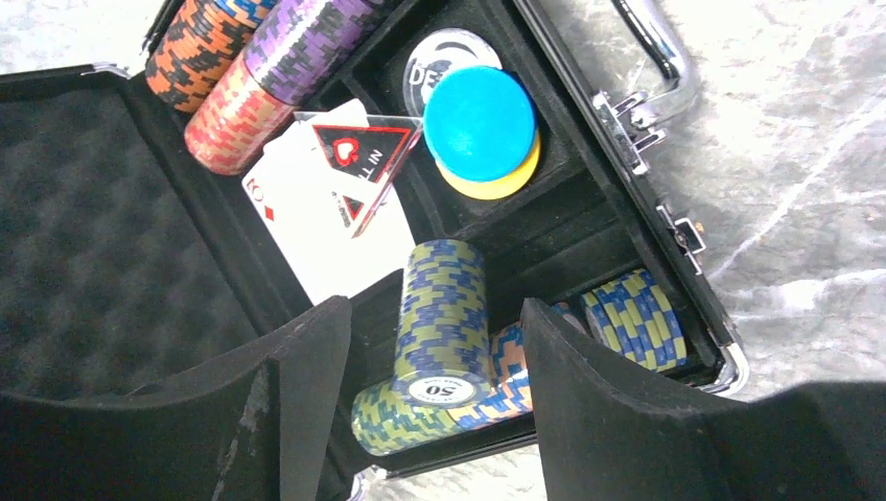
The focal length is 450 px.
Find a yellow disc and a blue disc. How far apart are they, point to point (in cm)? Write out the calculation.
Yellow disc: at (499, 188), depth ~ 20.8 cm
Blue disc: at (478, 110), depth ~ 19.3 cm
Offset in the image plane ~ 3.3 cm
Depth offset = 20.8 - 19.3 = 1.5 cm
Straight-line distance = sqrt(offset in the image plane**2 + depth offset**2) = sqrt(3.3**2 + 1.5**2) = 3.6 cm
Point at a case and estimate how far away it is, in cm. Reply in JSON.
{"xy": [145, 227], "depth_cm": 26.4}
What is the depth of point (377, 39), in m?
0.207
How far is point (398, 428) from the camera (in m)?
0.234
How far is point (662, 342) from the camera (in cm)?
16.4
